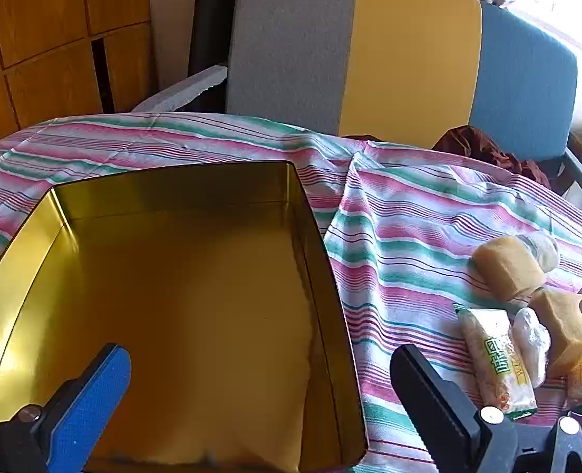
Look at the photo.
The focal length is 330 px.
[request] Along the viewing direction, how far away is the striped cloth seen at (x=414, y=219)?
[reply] 34.7 centimetres.
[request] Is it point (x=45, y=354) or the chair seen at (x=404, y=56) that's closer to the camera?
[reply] point (x=45, y=354)
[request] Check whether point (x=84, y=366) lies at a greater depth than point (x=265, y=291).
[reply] no
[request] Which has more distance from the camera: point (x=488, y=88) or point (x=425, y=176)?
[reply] Point (x=488, y=88), it's more distant.
